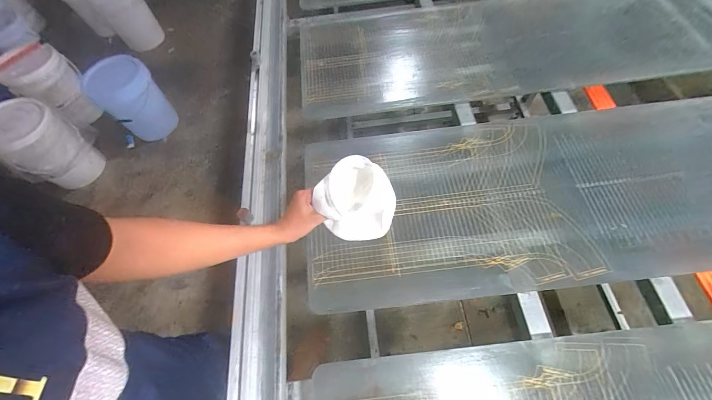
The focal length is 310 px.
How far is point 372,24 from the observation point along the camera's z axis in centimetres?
91.8

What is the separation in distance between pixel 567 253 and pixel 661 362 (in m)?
0.204

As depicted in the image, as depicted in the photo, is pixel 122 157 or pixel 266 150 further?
pixel 122 157

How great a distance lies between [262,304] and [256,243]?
146 mm

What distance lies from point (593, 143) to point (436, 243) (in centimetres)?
42.4

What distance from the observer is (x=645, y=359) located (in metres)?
0.495

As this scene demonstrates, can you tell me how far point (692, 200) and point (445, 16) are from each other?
682mm

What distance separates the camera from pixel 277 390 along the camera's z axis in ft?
1.714

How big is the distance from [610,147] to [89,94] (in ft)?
6.493

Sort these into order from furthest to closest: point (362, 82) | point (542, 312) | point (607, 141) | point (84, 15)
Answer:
point (84, 15) → point (362, 82) → point (607, 141) → point (542, 312)

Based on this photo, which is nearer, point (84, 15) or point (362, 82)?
point (362, 82)

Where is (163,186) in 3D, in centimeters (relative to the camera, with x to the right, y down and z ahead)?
(-104.4, -7.3, 168.0)

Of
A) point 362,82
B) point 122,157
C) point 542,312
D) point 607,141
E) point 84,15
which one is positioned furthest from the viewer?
point 84,15

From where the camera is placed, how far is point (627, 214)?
618mm

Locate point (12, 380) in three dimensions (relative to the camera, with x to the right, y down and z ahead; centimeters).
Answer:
(-19.5, 10.3, 17.6)

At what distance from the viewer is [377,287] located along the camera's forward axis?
0.595 meters

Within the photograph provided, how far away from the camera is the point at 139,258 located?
404 millimetres

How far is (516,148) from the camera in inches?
27.16

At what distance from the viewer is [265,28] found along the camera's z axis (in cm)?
98.7

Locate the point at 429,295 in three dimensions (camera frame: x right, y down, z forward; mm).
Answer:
(140, 180, 584)

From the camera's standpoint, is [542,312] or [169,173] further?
[169,173]

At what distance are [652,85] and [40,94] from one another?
235.3 cm

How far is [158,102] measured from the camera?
1531 millimetres
